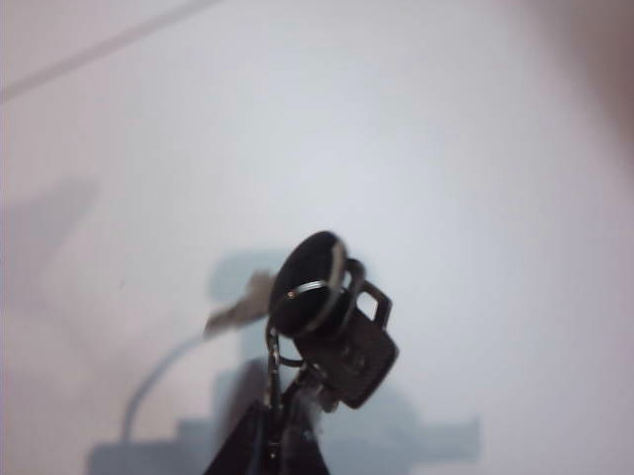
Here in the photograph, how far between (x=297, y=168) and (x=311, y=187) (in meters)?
0.01

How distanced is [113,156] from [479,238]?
20.4 cm

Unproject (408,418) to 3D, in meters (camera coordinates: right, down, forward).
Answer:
(0.047, 0.094, 0.235)

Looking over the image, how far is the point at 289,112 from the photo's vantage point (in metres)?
0.26

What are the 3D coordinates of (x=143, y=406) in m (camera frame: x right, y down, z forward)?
(-0.082, 0.081, 0.218)

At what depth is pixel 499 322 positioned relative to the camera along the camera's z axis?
0.827 ft

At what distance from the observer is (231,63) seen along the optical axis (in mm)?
255

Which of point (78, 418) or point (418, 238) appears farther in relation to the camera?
point (418, 238)

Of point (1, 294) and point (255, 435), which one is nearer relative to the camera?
point (255, 435)

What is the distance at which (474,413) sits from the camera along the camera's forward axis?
0.24 m

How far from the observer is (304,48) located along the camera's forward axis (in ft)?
0.86

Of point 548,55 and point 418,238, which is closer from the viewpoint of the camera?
point 418,238

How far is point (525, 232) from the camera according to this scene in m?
0.26

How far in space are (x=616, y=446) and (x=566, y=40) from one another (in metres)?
0.25

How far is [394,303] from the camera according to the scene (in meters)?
0.24

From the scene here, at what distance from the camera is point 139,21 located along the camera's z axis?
0.822 ft

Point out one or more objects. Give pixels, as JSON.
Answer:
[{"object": "keys", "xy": [331, 302]}]

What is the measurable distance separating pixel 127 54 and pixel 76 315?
0.460 ft
